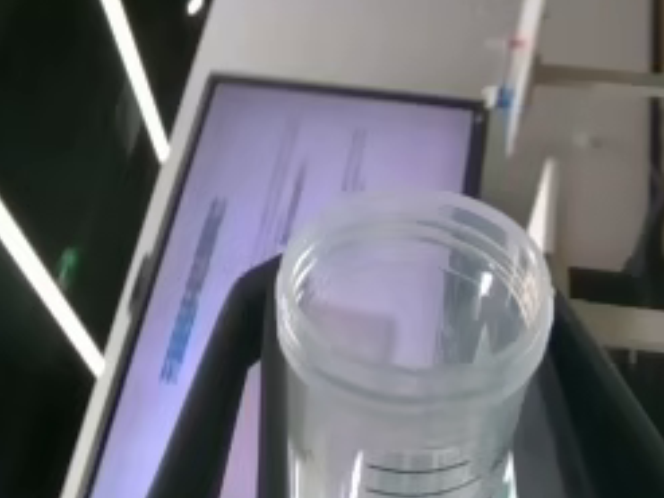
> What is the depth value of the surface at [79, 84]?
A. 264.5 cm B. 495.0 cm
B
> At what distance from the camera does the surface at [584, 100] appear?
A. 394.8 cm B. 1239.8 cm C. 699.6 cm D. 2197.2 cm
A
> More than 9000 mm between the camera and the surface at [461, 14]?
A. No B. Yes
A
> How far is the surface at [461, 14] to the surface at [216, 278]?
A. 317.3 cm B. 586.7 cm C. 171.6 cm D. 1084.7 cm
C
